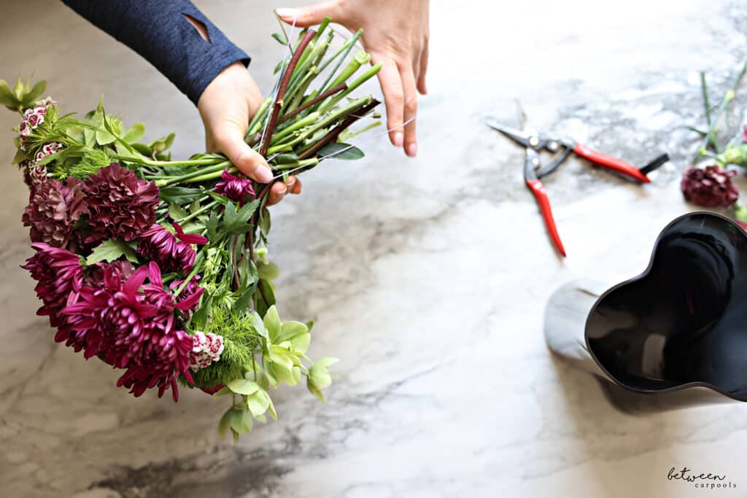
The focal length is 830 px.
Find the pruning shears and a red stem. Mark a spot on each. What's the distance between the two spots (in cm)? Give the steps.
Pruning shears: pixel (558, 160), depth ≈ 92.3 cm
Red stem: pixel (283, 90), depth ≈ 73.5 cm
Difference across the image ≈ 28.7 cm
Depth difference = 92.3 - 73.5 = 18.8 cm
Distance = √(difference across the image² + depth difference²) = √(28.7² + 18.8²) = 34.3 cm
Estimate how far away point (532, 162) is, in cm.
91.9
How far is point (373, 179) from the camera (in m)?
0.926
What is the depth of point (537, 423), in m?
0.894
